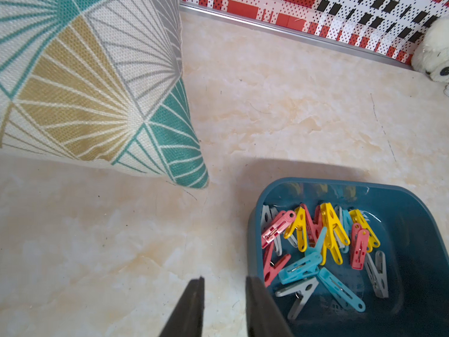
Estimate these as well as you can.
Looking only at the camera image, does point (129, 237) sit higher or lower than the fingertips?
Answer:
higher
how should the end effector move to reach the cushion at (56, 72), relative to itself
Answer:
11.0 centimetres left / 8.3 centimetres up / 8.4 centimetres forward
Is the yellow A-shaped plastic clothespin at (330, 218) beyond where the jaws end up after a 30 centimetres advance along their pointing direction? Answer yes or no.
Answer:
no
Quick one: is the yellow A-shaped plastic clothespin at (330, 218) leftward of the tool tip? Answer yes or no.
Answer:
no
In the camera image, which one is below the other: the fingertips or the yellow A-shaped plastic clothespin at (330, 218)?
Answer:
the fingertips
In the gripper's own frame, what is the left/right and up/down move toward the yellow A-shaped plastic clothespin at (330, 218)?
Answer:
14.2 centimetres right / 8.6 centimetres down
